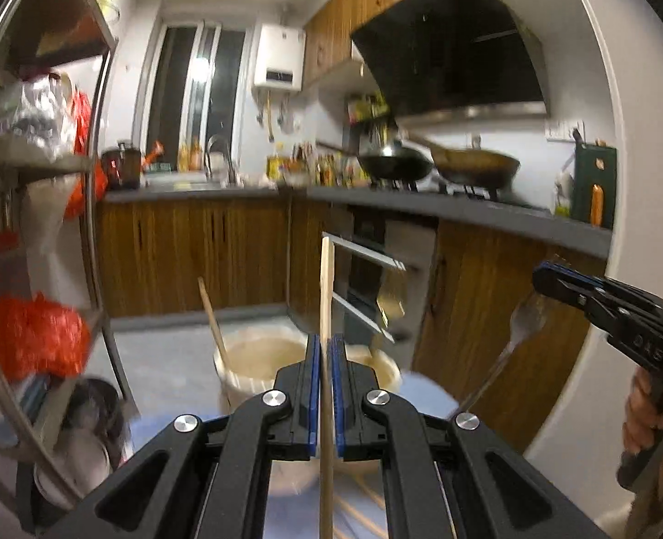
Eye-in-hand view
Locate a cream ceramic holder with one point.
(258, 359)
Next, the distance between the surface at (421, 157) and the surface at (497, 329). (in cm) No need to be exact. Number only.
82
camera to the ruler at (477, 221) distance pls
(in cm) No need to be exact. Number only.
No ruler in this image
